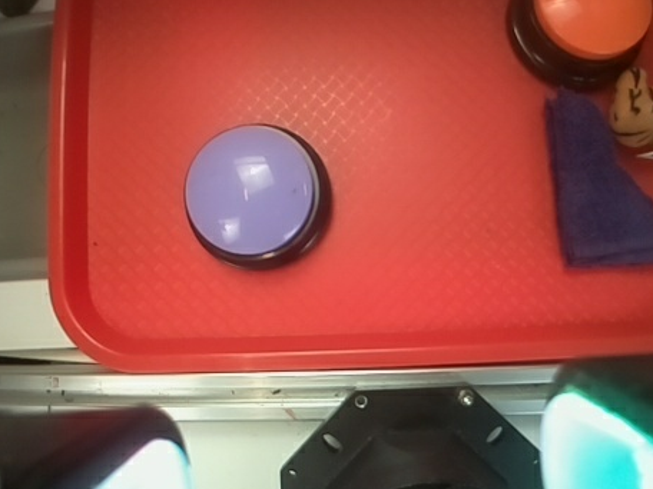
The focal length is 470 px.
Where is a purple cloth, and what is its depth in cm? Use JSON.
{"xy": [612, 223], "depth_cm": 28.5}
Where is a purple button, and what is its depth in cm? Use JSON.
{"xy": [258, 186], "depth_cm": 26.5}
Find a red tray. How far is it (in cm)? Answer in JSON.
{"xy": [350, 30], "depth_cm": 30.2}
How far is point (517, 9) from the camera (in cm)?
28.7
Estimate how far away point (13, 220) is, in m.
0.32
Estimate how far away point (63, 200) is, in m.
0.29
